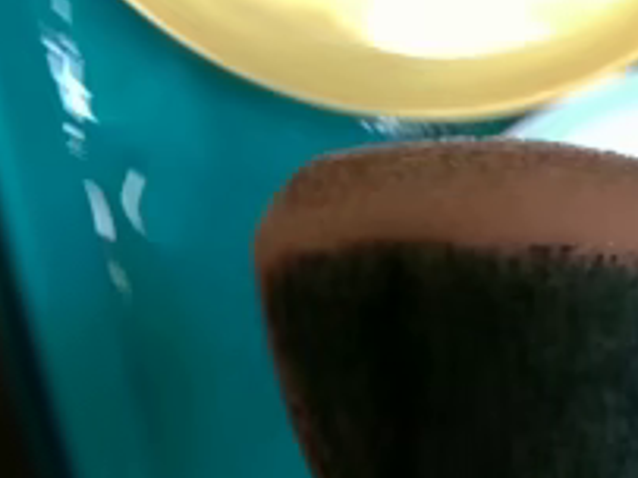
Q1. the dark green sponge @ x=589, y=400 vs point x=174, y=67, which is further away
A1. point x=174, y=67

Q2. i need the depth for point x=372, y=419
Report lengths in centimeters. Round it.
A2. 8 centimeters

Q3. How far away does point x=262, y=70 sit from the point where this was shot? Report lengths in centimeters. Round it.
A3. 23 centimeters

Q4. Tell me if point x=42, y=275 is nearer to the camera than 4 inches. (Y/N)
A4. N

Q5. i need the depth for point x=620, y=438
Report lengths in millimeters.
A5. 71 millimeters

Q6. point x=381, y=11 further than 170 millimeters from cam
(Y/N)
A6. Y

